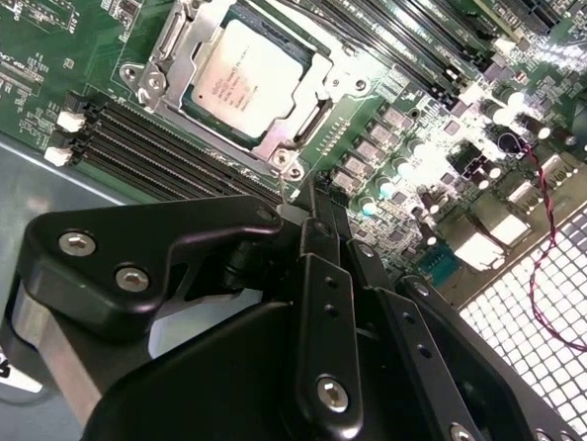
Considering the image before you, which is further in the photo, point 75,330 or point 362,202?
point 362,202

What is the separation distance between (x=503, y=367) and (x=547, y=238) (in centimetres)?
13.1

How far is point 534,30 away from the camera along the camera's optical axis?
17.6cm

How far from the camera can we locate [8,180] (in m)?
0.199

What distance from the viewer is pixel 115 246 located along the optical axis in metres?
0.075

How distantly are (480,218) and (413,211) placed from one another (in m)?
0.036

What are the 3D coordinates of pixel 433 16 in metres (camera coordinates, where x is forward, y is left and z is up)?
(0.172, -0.061, 0.090)

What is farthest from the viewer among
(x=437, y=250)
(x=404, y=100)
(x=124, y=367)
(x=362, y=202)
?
(x=437, y=250)

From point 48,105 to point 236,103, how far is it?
93mm

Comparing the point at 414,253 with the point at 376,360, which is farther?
the point at 414,253

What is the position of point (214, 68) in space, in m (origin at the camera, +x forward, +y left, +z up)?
(0.176, 0.035, 0.068)

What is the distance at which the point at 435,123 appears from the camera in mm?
201

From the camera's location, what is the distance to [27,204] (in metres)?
0.206

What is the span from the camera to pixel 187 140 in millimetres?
202

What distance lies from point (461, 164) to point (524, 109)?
4.0 cm

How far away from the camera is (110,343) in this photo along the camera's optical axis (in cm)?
6.8

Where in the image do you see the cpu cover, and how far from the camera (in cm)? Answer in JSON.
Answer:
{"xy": [189, 47], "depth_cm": 17.2}

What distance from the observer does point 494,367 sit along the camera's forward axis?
0.308 ft
